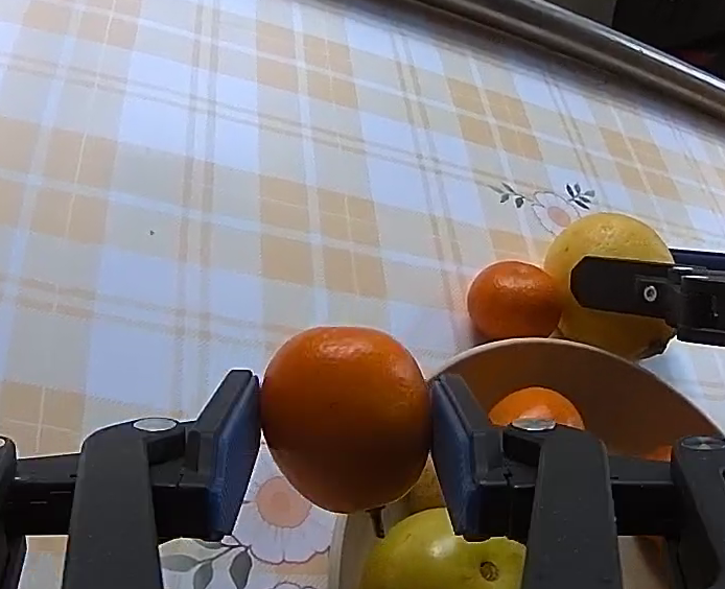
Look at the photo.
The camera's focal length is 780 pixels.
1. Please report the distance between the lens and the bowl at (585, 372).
0.276 metres, roughly.
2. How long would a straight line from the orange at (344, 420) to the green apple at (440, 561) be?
~0.068 metres
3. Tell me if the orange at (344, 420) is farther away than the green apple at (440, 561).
no
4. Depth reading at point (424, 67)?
It's roughly 0.389 metres from the lens.
